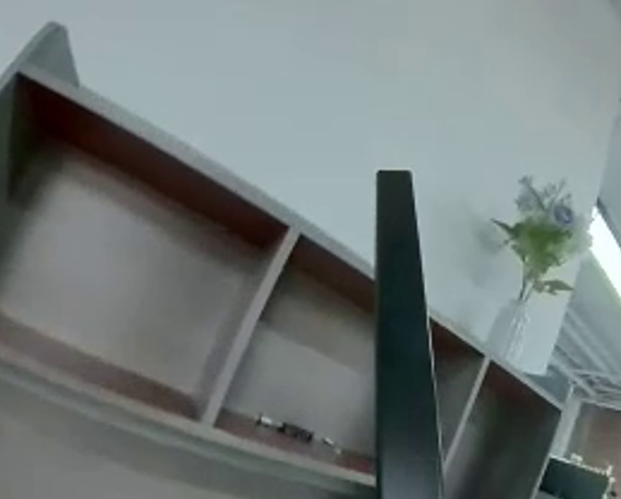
What's the depth of the point at (75, 262) in this frame?
41.5 centimeters
Checking: how far is the point at (372, 51) from my camera right now?
62.7 centimeters
Camera distance of the point at (322, 219)?
55.0 centimeters
